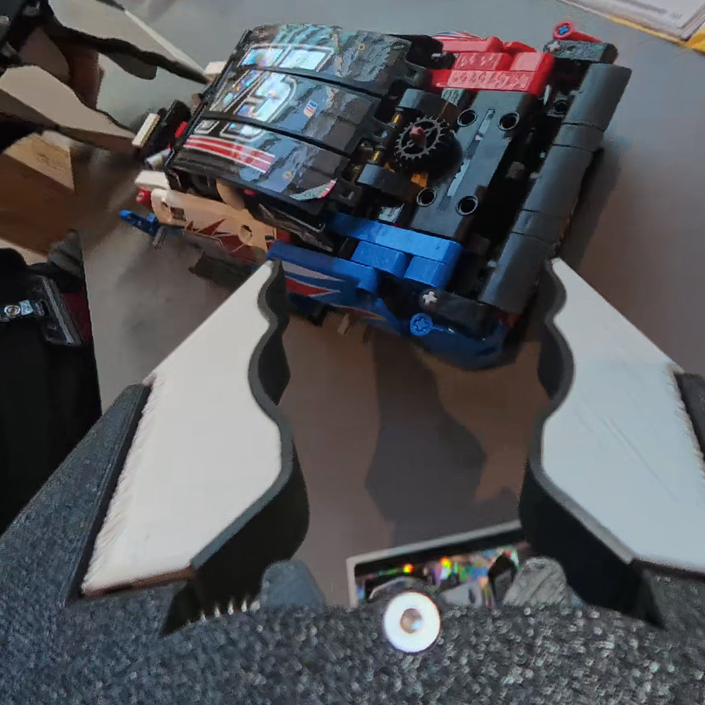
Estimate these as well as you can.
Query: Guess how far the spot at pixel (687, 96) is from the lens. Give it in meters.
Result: approximately 0.165 m
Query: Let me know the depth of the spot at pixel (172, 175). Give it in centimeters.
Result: approximately 23.0 cm
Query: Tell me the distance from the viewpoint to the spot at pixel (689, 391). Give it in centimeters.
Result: approximately 8.1 cm
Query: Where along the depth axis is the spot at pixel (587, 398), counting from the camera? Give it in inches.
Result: approximately 3.2 in
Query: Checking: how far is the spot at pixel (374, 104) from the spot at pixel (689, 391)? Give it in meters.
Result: approximately 0.141 m
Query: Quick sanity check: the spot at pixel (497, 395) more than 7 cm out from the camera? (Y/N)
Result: Y
